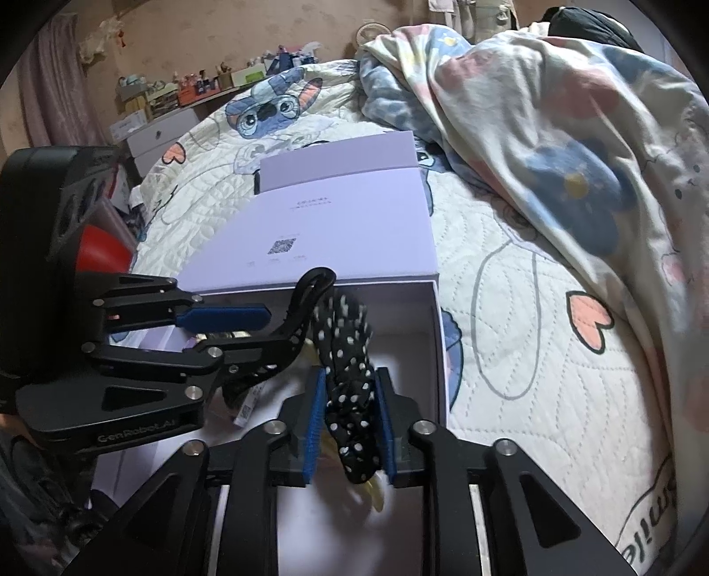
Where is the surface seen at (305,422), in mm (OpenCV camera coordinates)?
(-14, 38, 81)

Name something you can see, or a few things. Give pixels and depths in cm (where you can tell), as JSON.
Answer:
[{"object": "open lavender box", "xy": [431, 336]}, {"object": "cluttered shelf", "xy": [199, 84]}, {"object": "clip", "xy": [305, 292], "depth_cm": 16.0}, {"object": "quilted cartoon bedspread", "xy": [531, 354], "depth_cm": 15.7}]

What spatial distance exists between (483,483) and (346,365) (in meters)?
0.07

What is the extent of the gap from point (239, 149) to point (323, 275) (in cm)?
47.6

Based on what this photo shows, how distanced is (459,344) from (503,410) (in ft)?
0.18

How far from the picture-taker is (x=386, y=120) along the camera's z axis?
0.44 m

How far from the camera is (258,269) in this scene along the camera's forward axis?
0.19 metres

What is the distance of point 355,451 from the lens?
10.1cm

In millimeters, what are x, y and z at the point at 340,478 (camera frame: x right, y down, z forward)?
(-6, 104, 137)

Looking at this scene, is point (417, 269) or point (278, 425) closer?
point (278, 425)

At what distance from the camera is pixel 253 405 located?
0.579ft

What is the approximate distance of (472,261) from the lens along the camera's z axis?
0.21 m

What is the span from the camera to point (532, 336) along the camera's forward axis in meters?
0.16

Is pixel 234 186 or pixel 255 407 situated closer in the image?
pixel 255 407

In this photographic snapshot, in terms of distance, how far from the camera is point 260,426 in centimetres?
7.6

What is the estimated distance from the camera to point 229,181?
40.6 cm

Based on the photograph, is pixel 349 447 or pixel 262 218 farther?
pixel 262 218

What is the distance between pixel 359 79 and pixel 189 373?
0.74 meters
